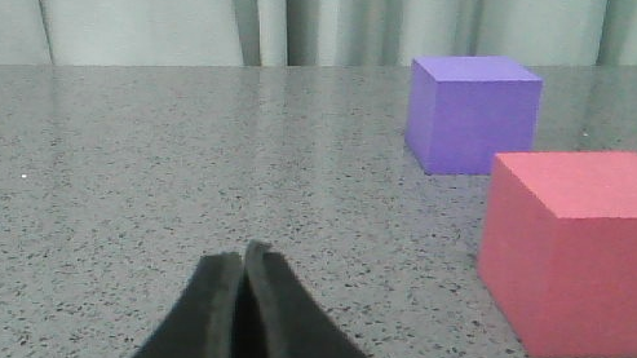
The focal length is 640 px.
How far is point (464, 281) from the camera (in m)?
0.286
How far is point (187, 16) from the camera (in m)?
0.632
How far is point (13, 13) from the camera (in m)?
0.630
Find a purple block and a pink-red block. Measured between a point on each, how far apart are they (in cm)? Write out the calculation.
Purple block: at (473, 105), depth ≈ 37.5 cm
Pink-red block: at (565, 261), depth ≈ 22.4 cm
Gap in the image plane ≈ 6.9 cm
Depth gap = 37.5 - 22.4 = 15.1 cm
Total distance = √(gap in the image plane² + depth gap²) = √(6.9² + 15.1²) = 16.6 cm
